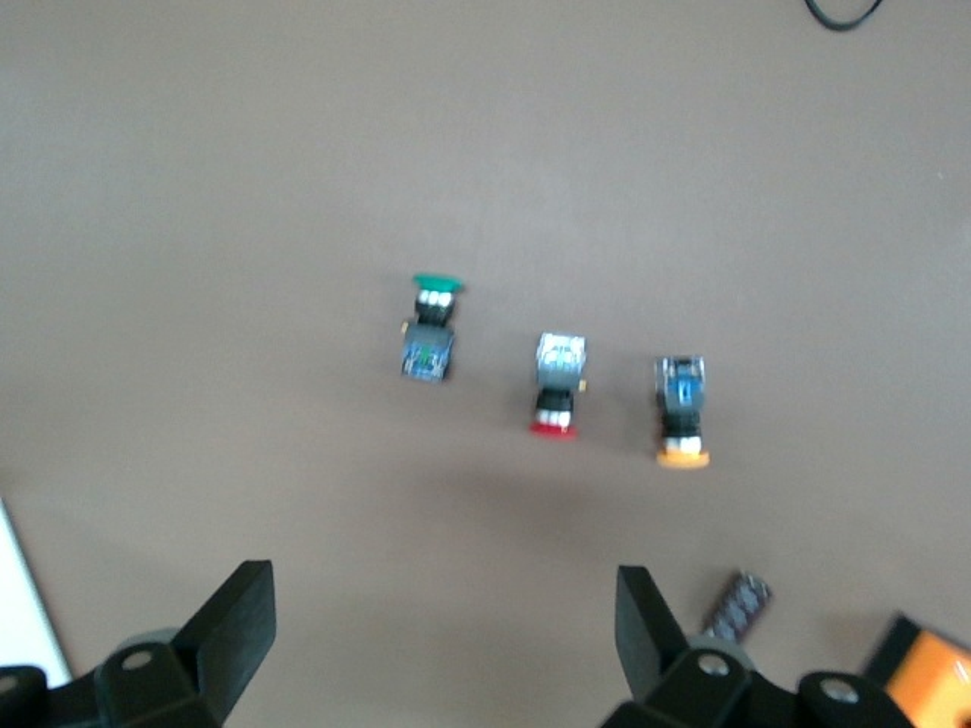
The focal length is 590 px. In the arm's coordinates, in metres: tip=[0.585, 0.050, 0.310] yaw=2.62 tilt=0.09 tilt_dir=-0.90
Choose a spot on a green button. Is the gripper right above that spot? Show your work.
Green button: at (433, 325)
Spot straight below the gripper: (504, 408)
Error right in the picture: about -0.054 m
Error up in the picture: about 0.068 m
Picture right, in the arm's axes = (cos(yaw), sin(yaw)) = (cos(2.62), sin(2.62)) = (-0.867, 0.498)
Picture up, in the arm's axes = (-sin(yaw), cos(yaw)) = (-0.498, -0.867)
Move = error right * picture right + error up * picture up = -0.054 * (-0.867, 0.498) + 0.068 * (-0.498, -0.867) = (0.013, -0.086) m
New position = tip + move = (0.585, 0.050) + (0.013, -0.086) = (0.598, -0.036) m
Length of the move = sqrt(0.013^2 + (-0.086)^2) = 0.087 m
Lined up (within 0.02 m)? 0.087 >= 0.02, so no
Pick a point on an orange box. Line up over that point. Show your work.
Orange box: at (926, 684)
Spot straight below the gripper: (504, 408)
Error right in the picture: about 0.304 m
Error up in the picture: about -0.193 m
Picture right, in the arm's axes = (cos(yaw), sin(yaw)) = (cos(2.62), sin(2.62)) = (-0.867, 0.498)
Picture up, in the arm's axes = (-sin(yaw), cos(yaw)) = (-0.498, -0.867)
Move = error right * picture right + error up * picture up = 0.304 * (-0.867, 0.498) + (-0.193) * (-0.498, -0.867) = (-0.167, 0.319) m
New position = tip + move = (0.585, 0.050) + (-0.167, 0.319) = (0.418, 0.369) m
Length of the move = sqrt((-0.167)^2 + 0.319^2) = 0.360 m
Lined up already (within 0.02 m)? 0.360 >= 0.02, so no
